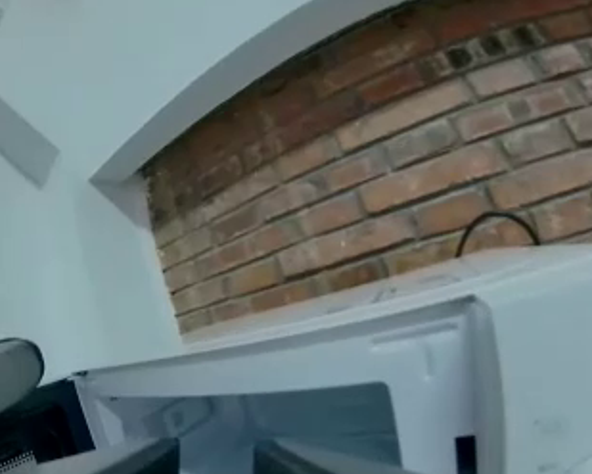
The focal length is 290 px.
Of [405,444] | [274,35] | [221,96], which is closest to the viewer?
[405,444]

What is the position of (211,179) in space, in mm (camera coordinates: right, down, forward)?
(-178, -130, 619)

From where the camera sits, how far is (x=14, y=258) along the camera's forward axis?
1.451 ft

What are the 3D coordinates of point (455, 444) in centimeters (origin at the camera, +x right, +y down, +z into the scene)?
(7.9, 8.8, 11.1)

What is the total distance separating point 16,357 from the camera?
2.84 inches

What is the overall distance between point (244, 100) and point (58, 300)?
0.610m

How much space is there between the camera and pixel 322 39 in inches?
19.43

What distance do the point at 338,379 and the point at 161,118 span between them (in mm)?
557

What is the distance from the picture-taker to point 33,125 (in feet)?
1.589

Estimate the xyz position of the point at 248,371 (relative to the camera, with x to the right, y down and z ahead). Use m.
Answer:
(-0.024, 0.074, 0.149)

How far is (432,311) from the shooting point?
12.1 centimetres

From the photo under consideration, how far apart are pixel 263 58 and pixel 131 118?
272 mm

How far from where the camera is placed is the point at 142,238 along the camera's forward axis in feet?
2.125

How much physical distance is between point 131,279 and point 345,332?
590 millimetres

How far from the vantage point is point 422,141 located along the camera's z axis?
18.78 inches

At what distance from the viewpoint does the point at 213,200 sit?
2.012 feet

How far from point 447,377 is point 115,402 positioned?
30.4cm

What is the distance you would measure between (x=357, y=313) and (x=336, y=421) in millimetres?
359

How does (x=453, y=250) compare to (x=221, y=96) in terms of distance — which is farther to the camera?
(x=221, y=96)

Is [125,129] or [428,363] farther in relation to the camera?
[125,129]

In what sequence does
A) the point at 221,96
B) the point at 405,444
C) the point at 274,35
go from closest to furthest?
the point at 405,444, the point at 274,35, the point at 221,96

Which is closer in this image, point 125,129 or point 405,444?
point 405,444

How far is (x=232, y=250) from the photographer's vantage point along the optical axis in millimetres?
587
